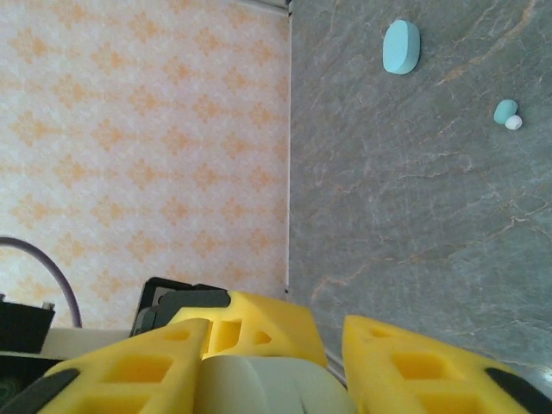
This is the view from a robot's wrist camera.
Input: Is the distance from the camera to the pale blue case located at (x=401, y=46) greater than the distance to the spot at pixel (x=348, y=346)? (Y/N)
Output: Y
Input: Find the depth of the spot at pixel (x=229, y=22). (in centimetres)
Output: 72.6 centimetres
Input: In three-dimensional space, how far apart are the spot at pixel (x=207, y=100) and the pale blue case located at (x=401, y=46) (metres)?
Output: 0.439 metres
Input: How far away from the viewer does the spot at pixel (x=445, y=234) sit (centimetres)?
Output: 36.4 centimetres
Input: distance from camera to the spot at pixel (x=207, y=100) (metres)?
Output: 0.711 metres
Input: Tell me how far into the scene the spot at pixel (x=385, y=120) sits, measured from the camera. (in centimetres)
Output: 44.6 centimetres
